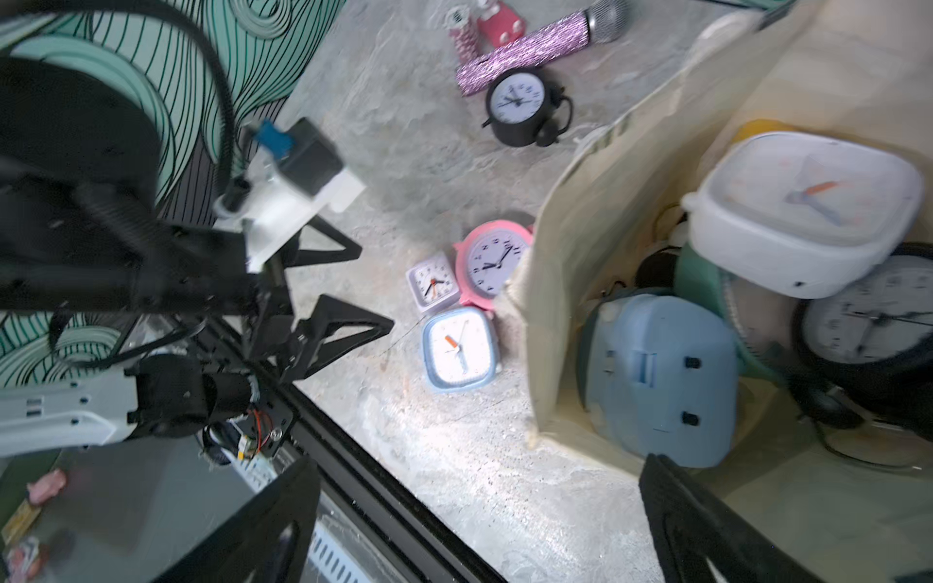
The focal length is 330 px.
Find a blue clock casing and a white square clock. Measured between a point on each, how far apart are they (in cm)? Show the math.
Blue clock casing: at (656, 373), depth ≈ 18.6 cm
White square clock: at (808, 213), depth ≈ 19.8 cm
Gap across the image ≈ 13.2 cm
Depth gap = 19.8 - 18.6 = 1.2 cm
Straight-line distance = √(gap across the image² + depth gap²) = √(13.2² + 1.2²) = 13.3 cm
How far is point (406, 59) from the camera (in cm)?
54.9
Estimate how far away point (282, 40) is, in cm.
58.9
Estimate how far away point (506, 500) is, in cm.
37.8
